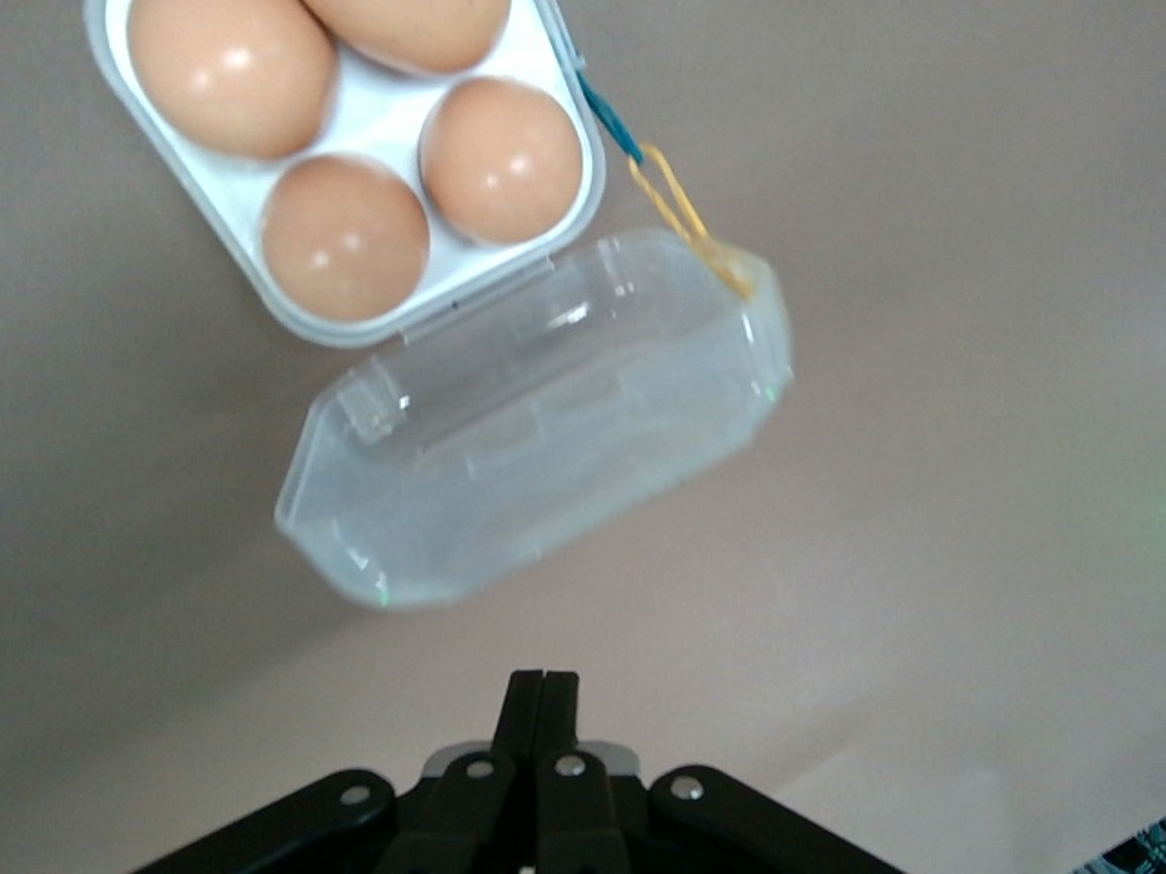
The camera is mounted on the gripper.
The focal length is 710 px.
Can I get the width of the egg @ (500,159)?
4.1 cm
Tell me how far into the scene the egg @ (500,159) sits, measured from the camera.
16.9 cm
